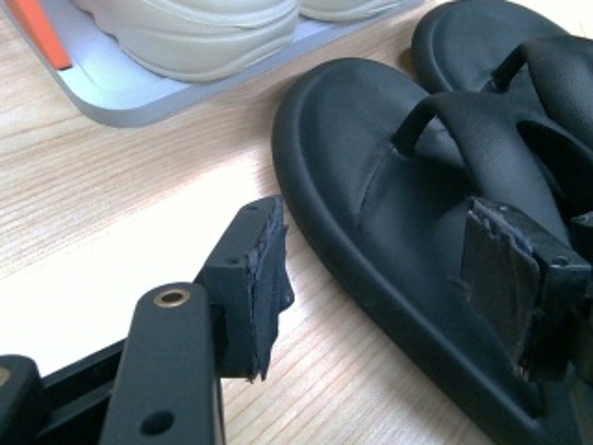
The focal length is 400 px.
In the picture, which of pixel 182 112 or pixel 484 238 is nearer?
pixel 484 238

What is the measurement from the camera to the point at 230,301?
7.8 centimetres

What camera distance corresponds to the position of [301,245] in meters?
0.178

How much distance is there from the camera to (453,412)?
16.0 cm

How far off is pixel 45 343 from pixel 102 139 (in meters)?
0.085

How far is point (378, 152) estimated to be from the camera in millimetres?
184

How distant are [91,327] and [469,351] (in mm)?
136

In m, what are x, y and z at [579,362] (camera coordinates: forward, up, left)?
(0.069, -0.026, -0.052)

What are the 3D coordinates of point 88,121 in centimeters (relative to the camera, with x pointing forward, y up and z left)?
(18.4, 4.4, 9.0)

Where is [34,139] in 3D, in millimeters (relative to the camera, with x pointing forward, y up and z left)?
(176, 34, 107)

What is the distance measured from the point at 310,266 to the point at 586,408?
0.392ft

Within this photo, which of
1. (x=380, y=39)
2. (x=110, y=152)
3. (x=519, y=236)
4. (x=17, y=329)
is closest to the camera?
(x=519, y=236)

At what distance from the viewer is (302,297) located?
169mm

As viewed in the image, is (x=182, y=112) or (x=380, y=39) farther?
(x=380, y=39)

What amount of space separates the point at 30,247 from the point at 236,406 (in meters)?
0.096

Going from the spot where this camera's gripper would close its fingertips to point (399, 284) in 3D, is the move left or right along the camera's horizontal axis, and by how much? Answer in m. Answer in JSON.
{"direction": "right", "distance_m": 0.020}

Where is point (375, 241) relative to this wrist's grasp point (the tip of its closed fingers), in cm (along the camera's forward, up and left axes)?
(5.4, -0.6, -1.2)

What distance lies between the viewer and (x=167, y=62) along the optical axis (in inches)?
6.98

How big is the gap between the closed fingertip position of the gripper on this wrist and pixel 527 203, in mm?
61

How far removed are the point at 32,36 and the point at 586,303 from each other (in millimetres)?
211

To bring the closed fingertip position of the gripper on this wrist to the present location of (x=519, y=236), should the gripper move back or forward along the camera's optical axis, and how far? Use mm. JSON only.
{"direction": "back", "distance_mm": 29}

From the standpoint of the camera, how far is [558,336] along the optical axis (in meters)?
0.074

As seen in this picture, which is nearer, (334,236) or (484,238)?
(484,238)

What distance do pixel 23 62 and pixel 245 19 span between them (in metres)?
0.105

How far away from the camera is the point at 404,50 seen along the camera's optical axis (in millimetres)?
244

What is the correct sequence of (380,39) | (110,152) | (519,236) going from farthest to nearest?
(380,39)
(110,152)
(519,236)

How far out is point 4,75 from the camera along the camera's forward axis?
0.609 ft
